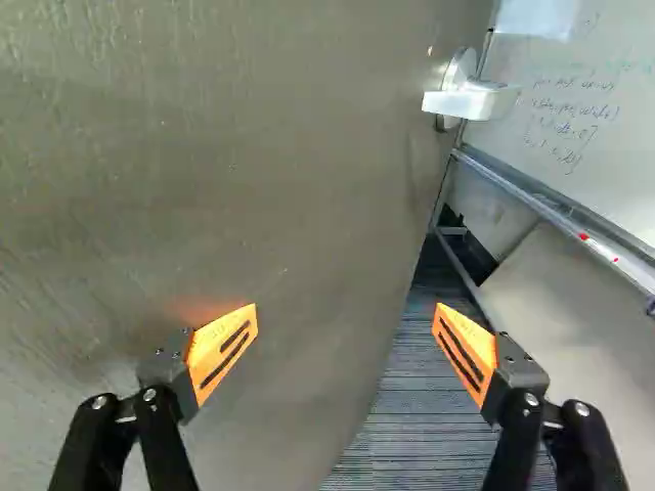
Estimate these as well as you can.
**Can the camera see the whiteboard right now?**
Yes.

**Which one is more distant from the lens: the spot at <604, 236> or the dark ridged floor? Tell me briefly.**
The dark ridged floor is further away.

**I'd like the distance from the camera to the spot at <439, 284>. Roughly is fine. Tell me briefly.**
58 in or so.

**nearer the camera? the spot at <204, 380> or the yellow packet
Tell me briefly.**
I can't see the yellow packet here.

